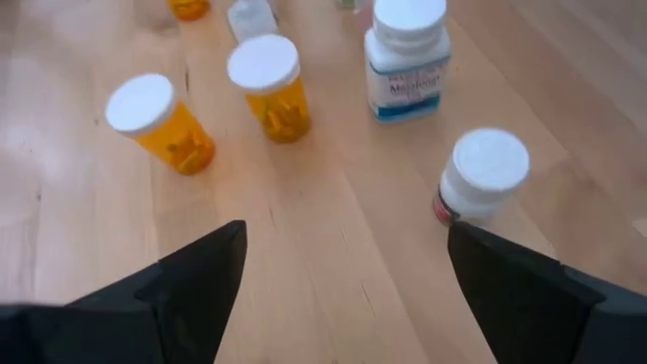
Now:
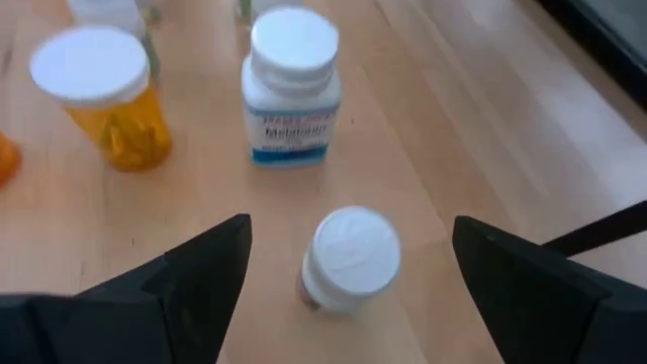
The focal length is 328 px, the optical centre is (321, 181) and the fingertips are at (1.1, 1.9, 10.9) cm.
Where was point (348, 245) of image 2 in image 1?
[483, 156]
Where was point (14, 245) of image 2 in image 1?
[226, 202]
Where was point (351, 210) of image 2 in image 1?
[479, 132]
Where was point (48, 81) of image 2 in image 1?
[239, 77]
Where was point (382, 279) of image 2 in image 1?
[518, 176]
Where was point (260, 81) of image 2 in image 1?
[384, 46]
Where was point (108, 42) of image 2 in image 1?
[271, 45]
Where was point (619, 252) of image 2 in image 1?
out of view
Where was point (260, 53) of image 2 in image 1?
[382, 22]
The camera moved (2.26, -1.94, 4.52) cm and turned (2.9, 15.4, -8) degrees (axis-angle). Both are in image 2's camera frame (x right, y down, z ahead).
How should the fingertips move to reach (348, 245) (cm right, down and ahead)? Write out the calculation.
In image 1: (483, 156)
Lens distortion: small
Without the rotation = (483, 156) rotated by (-2.9, -15.4, 8) degrees = (385, 189)
Parallax in y = 189 - 245 = -56 px
Pixels from centre = 189 - 181 = 8 px
Depth = (focal length * move down - pixels from centre * move ahead) / parallax = (328 * (-1.94) - 8 * 4.52) / (-56) = (-636.32 - 36.16) / (-56) = -672.48 / (-56) = 12.0 cm
Right of the camera = (x - centre x) * depth / focal length = (348 - 321) * 12.0 / 328 = 1.0 cm
Down from the camera = (y - centre y) * depth / focal length = (245 - 181) * 12.0 / 328 = 2.3 cm
Offset = (right, down, depth) - fingertips = (1.0, 2.3, 12.0) - (1.1, 1.9, 10.9) = (-0.1, 0.4, 1.1) cm
If I closed now, would that point be between the fingertips? maybe
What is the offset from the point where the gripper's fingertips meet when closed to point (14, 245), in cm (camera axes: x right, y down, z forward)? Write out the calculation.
In image 1: (226, 202)
Lens distortion: small
Without the rotation = (226, 202) rotated by (-2.9, -15.4, 8) degrees = (116, 201)
Parallax in x = 116 - 14 = 102 px
Pixels from centre = 116 - 321 = -205 px
Depth = (focal length * move right - pixels from centre * move ahead) / parallax = (328 * 2.26 - (-205) * 4.52) / 102 = (741.28 - (-926.6)) / 102 = 1667.88 / 102 = 16.4 cm
Right of the camera ~ -15.6 cm
Down from the camera ~ 3.3 cm
Offset = (right, down, depth) - fingertips = (-15.6, 3.3, 16.4) - (1.1, 1.9, 10.9) = (-16.7, 1.4, 5.5) cm
If I closed now, would that point be between the fingertips? no
